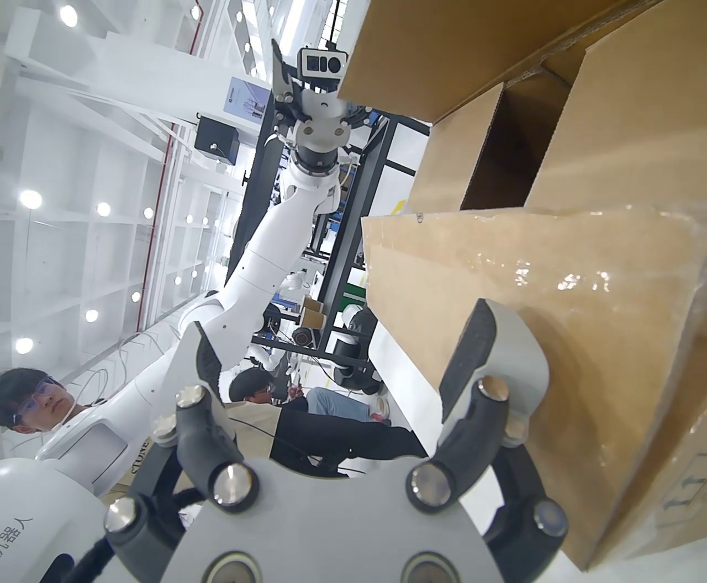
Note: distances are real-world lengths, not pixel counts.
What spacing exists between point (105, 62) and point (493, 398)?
4.533 m

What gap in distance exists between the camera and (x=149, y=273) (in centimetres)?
504.8

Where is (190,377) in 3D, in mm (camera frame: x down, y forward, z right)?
(27, 86, -50)

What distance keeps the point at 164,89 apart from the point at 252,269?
3817 millimetres

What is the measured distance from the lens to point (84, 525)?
0.273 metres

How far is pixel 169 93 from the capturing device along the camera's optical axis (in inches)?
111.65

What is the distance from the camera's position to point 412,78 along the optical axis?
22.3cm

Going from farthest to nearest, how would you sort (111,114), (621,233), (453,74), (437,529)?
(111,114) → (453,74) → (621,233) → (437,529)

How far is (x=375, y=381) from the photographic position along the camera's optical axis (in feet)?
5.456

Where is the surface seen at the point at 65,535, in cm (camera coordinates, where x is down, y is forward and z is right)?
(25.1, 25.1, -29.7)

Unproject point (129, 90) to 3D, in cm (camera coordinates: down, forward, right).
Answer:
(-232.1, 275.5, -243.5)

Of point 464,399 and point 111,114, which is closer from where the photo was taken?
point 464,399

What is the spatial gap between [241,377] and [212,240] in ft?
16.963

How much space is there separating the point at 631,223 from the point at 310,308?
3.263ft

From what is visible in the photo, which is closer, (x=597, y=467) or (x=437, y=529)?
(x=437, y=529)

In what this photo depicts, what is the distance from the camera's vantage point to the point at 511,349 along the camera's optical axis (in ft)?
0.255

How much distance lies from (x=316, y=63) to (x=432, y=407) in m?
0.524

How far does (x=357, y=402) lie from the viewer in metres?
1.519

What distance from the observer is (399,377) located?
1.791ft

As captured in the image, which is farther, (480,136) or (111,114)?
(111,114)

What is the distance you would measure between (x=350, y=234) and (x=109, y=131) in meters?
4.919

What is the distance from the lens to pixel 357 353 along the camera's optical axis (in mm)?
1572

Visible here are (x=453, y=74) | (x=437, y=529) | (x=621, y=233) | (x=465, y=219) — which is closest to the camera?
(x=437, y=529)
